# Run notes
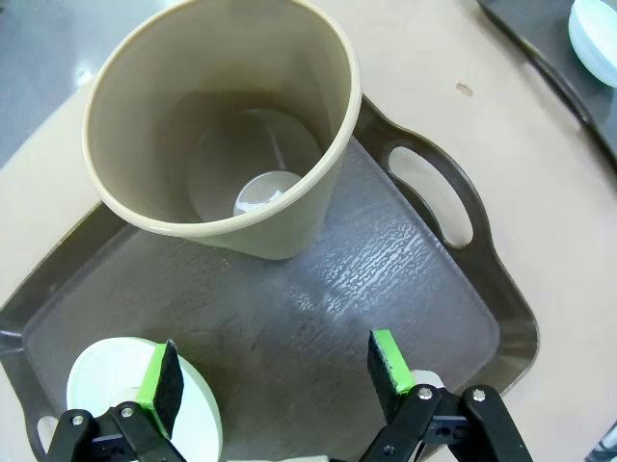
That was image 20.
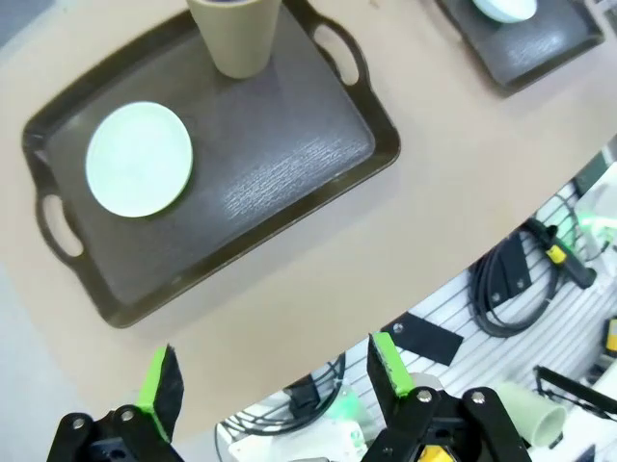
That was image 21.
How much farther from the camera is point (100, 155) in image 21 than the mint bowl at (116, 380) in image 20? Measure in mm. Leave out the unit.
113
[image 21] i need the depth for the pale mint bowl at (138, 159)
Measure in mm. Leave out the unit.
322
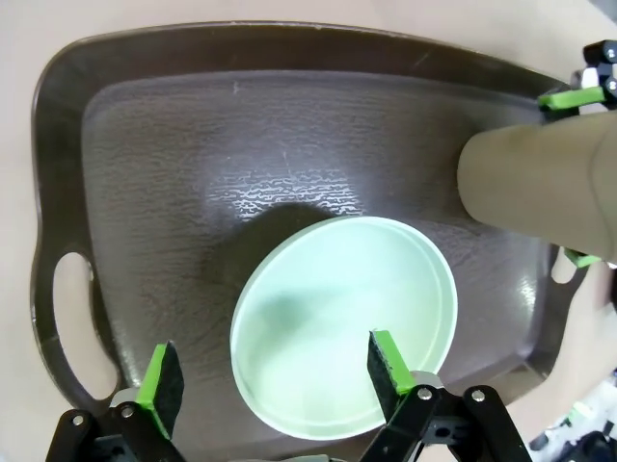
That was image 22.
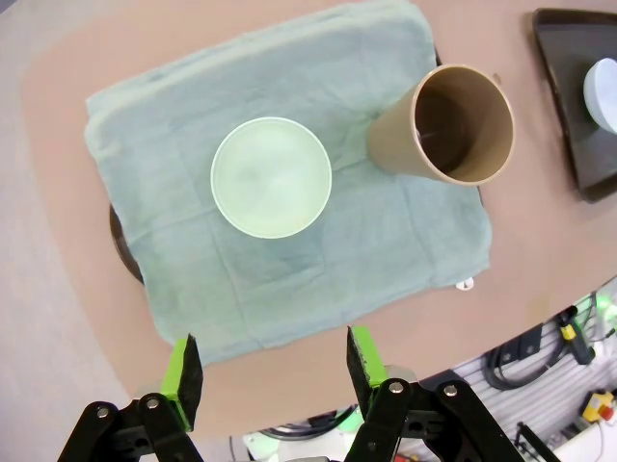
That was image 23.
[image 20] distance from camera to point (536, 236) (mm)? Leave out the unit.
238
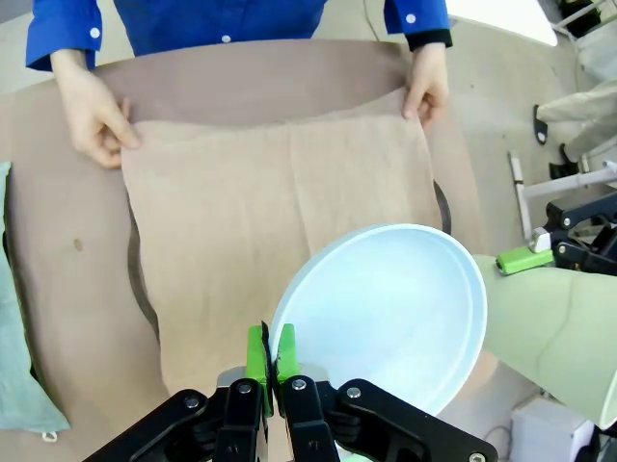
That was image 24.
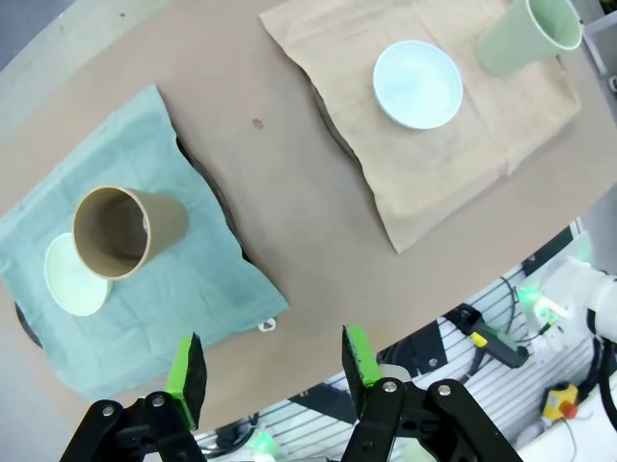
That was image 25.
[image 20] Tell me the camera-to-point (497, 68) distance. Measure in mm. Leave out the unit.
262
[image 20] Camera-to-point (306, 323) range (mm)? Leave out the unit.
236
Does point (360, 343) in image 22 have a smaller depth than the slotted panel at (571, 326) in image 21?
yep
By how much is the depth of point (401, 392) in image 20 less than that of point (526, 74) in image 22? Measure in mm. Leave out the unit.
103
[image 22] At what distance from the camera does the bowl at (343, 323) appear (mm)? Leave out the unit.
185
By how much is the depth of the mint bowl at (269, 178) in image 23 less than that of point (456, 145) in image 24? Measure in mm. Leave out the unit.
163
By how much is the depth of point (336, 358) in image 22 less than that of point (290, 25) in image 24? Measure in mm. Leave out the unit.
274
